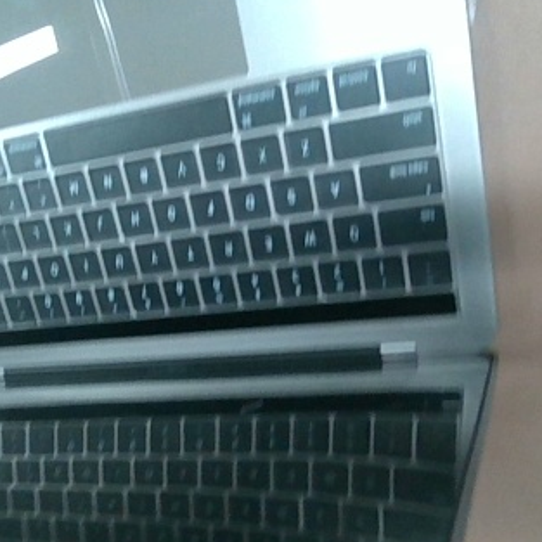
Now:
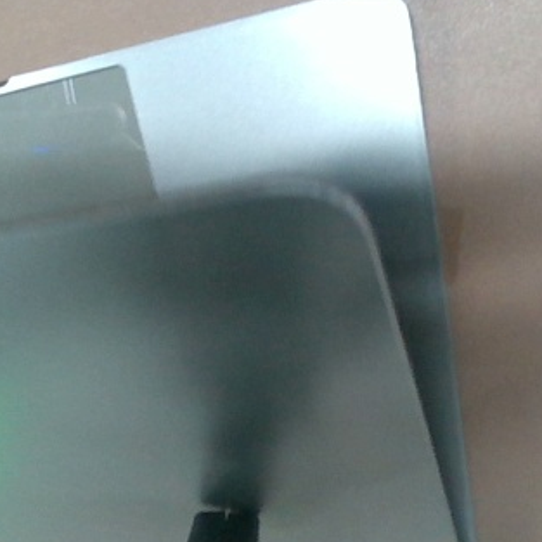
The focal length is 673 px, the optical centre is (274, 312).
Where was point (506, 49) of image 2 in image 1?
out of view
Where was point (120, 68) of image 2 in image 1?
out of view
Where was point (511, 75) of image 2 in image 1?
out of view
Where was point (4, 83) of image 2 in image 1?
out of view
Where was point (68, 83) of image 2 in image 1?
out of view
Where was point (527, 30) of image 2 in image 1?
out of view
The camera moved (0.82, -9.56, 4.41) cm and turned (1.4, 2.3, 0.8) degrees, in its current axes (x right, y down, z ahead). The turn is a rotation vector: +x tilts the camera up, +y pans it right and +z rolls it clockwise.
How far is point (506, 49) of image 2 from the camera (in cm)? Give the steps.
In image 1: out of view, so can't triangulate
Depth by eye ≈ 17.9 cm
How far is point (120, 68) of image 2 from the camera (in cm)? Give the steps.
In image 1: out of view, so can't triangulate
Depth by eye ≈ 20.0 cm
